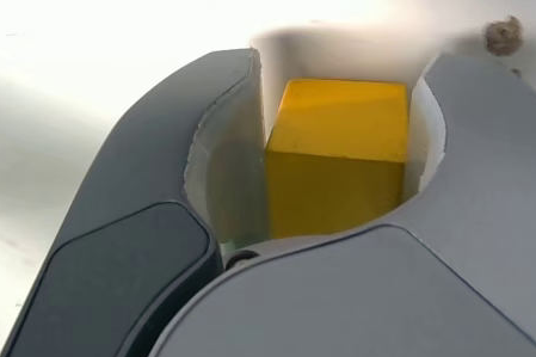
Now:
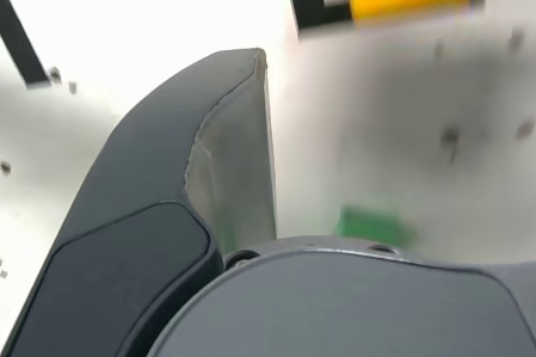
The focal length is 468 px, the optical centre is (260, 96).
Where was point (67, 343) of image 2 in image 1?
on the gripper
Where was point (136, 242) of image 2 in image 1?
on the gripper
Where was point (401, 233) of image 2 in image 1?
hidden
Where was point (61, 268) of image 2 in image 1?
on the gripper
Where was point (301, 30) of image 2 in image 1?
out of view
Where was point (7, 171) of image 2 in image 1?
out of view
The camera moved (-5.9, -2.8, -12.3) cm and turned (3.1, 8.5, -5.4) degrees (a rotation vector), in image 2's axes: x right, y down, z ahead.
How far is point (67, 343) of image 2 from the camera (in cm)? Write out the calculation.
Same point in image 1: it moves with the camera, so can't triangulate
Depth ≈ 5.9 cm
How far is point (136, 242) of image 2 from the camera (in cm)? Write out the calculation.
Same point in image 1: it moves with the camera, so can't triangulate
Depth ≈ 7.0 cm
